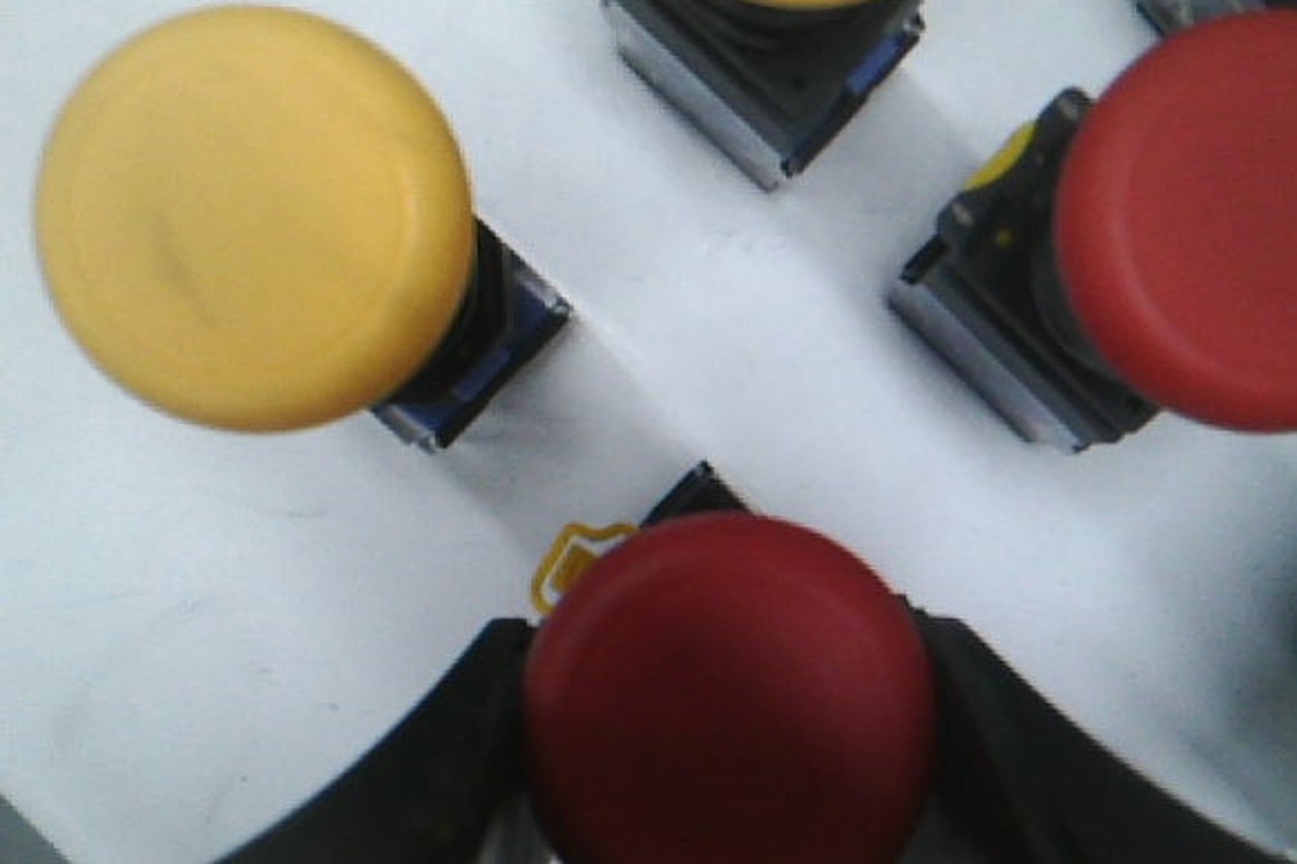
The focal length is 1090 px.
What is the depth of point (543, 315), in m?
0.150
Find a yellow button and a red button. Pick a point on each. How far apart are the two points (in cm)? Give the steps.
Yellow button: at (255, 197), depth ≈ 9.7 cm
Red button: at (731, 679), depth ≈ 10.0 cm
Gap across the image ≈ 6.0 cm
Depth gap = 10.0 - 9.7 = 0.3 cm
Total distance = √(gap across the image² + depth gap²) = √(6.0² + 0.3²) = 6.0 cm
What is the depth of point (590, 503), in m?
0.172
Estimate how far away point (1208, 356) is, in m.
0.098
